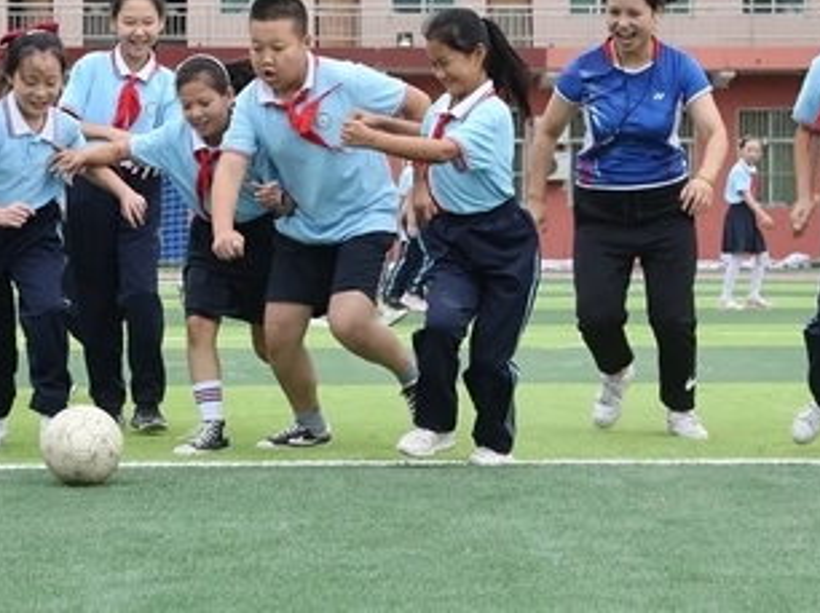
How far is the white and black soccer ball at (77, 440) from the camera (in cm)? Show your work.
Endpoints: (40, 444), (123, 444)
True size: about 27.1 cm
Size in pixels = 123 - 40 = 83 px
Focal length: about 2110 px
Distance from the camera = focal length * true size / size in pixels = 2110 * 27.1 / 83 = 688.9 cm
